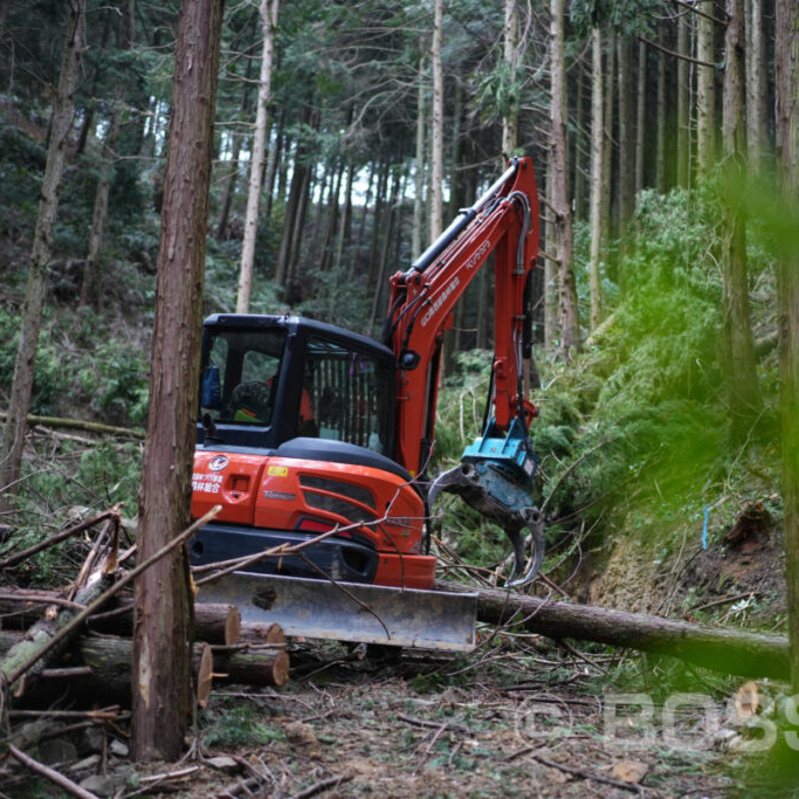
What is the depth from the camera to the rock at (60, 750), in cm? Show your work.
Opposite edges: (36, 753), (78, 753)
Actual span parallel to the image plane ~ 21.3 cm
Span in pixels = 78 - 36 = 42 px
Focal length ~ 950 px
Depth = focal length * actual span / span in pixels = 950 * 21.3 / 42 = 481.8 cm
